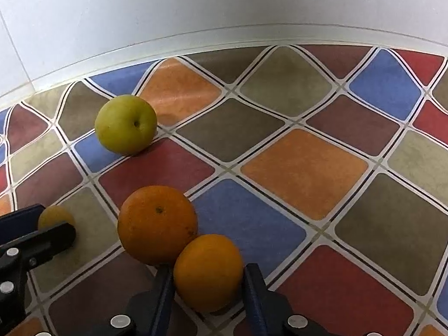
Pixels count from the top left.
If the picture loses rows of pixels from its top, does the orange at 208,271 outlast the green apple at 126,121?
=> yes
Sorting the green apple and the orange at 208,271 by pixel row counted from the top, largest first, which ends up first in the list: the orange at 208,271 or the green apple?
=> the orange
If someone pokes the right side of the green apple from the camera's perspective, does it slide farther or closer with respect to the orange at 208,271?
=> farther
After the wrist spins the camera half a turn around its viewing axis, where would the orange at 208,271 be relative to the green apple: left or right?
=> left
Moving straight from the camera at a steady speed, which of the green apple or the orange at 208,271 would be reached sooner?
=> the orange
